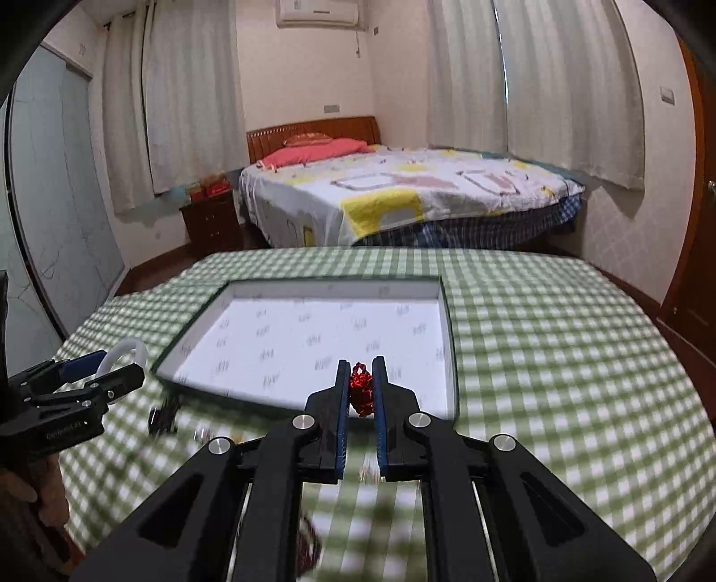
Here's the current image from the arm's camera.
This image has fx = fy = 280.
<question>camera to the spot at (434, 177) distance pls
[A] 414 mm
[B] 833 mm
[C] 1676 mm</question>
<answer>B</answer>
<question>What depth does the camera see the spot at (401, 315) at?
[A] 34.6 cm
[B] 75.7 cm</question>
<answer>A</answer>
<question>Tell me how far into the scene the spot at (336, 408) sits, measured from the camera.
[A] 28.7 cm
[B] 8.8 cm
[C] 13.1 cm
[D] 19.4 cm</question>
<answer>B</answer>
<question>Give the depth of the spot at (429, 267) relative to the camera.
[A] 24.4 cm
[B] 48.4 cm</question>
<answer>B</answer>
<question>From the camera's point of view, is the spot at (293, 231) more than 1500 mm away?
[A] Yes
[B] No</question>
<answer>B</answer>
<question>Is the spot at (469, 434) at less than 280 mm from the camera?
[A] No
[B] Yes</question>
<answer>B</answer>
